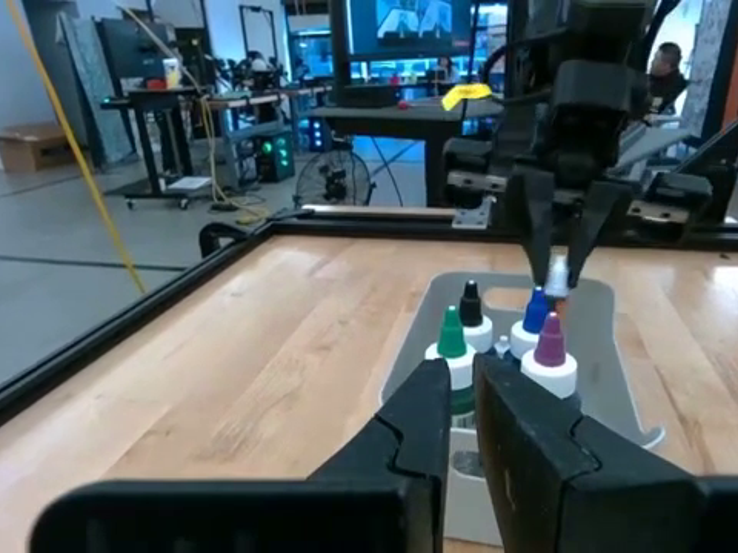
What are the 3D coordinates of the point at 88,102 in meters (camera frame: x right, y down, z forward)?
(-2.561, -1.600, 4.767)

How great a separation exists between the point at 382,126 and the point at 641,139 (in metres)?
0.594

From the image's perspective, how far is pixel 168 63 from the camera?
3.773m

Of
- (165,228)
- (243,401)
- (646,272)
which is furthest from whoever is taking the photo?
(165,228)

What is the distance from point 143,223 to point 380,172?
1.736 metres

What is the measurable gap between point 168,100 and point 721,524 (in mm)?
4166

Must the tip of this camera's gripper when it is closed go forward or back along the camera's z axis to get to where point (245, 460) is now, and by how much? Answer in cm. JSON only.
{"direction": "forward", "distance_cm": 23.1}

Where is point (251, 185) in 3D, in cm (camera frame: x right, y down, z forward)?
(-99.2, -77.8, 433.9)

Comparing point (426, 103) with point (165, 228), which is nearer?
point (426, 103)

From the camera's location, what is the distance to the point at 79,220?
12.705 ft

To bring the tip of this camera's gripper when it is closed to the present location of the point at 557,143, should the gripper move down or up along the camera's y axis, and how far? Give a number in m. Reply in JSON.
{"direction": "up", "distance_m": 0.114}

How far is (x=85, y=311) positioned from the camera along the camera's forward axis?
2.439 meters

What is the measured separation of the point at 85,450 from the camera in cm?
35.8

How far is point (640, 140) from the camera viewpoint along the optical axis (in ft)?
3.467

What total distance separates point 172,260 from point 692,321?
2908mm

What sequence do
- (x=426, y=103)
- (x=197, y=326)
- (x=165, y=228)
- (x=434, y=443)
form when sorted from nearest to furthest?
(x=434, y=443), (x=197, y=326), (x=426, y=103), (x=165, y=228)

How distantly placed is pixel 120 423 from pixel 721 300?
1.929ft

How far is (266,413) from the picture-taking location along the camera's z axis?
0.384 meters

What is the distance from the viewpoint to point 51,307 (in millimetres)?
2478

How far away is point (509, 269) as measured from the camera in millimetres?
616

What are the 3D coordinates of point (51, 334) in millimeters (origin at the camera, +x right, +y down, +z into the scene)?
(-1363, 249, 2245)

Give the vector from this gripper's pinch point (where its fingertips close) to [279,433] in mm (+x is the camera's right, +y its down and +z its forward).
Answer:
(-83, 93, 254)

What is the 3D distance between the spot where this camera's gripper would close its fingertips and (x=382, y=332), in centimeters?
38.3

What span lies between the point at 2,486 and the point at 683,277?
66.9 centimetres

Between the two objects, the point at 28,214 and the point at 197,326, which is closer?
the point at 197,326

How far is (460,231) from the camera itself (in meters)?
0.721

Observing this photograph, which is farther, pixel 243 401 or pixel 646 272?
pixel 646 272
